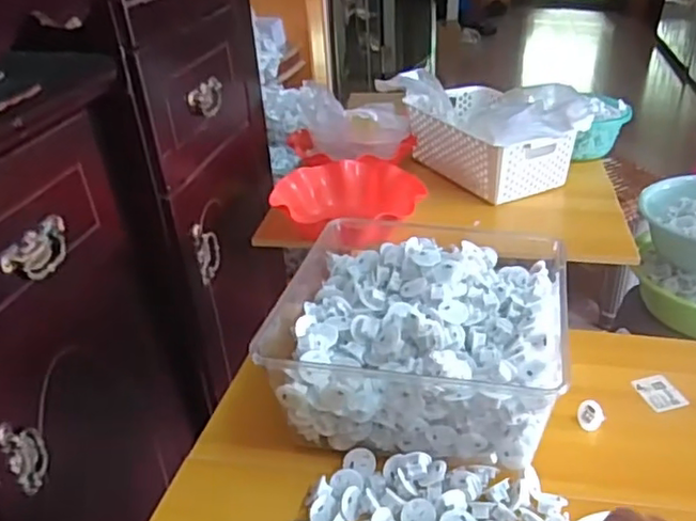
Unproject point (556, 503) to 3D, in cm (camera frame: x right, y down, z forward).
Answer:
(20.3, 23.7, 58.1)

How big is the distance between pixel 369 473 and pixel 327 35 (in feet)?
5.167

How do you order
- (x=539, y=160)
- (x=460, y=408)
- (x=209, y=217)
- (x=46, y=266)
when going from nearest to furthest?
(x=460, y=408)
(x=46, y=266)
(x=209, y=217)
(x=539, y=160)

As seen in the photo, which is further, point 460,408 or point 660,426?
point 660,426

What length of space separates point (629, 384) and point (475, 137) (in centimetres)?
47.4

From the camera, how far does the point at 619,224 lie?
105.6cm

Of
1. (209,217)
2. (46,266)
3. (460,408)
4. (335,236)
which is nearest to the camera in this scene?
(460,408)

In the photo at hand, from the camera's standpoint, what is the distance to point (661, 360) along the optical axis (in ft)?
2.496

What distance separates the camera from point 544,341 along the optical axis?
0.637m

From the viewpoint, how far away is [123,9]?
73.2cm

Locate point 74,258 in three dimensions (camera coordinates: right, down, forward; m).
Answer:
(-0.274, 0.003, 0.715)

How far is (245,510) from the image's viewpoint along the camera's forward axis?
63.2 centimetres

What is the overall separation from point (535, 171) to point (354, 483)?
0.645m

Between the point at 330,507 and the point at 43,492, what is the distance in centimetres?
31.5

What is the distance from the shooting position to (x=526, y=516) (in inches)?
22.37

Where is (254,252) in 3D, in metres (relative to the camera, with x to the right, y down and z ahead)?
(-0.143, -0.009, 1.077)

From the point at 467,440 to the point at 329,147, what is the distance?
657 millimetres

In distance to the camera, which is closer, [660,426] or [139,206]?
[660,426]

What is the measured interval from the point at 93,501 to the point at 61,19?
1.703 feet

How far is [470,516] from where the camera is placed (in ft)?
1.861

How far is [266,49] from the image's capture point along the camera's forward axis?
62.78 inches

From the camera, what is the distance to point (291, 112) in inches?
54.35

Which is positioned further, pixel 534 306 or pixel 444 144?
pixel 444 144
